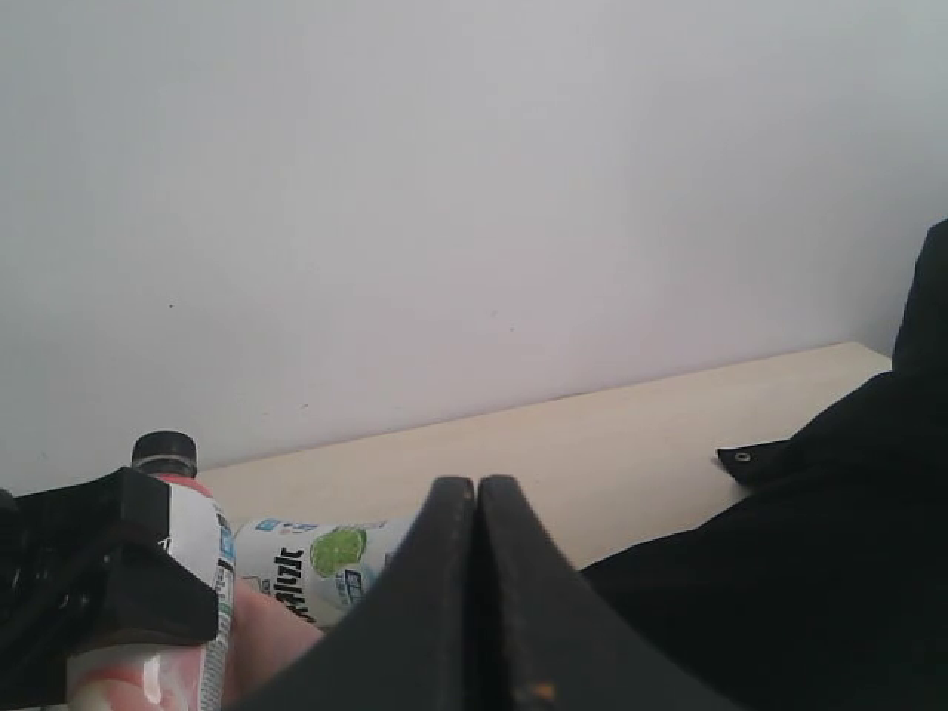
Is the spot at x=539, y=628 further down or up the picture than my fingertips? down
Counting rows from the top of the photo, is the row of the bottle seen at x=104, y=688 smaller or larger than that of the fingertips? larger
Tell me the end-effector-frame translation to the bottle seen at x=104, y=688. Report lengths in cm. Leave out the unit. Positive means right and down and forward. [-10.1, 8.9, 5.4]
